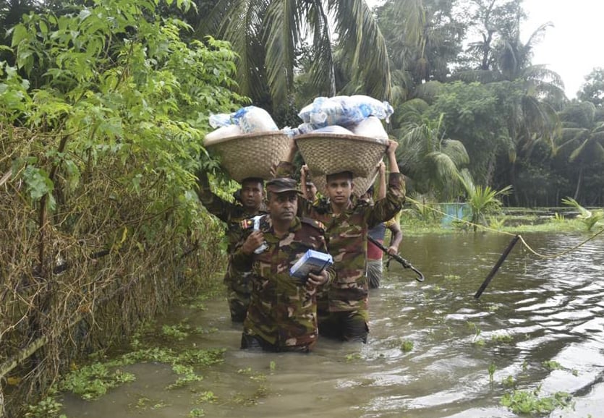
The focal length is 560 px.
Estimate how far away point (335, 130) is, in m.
4.14
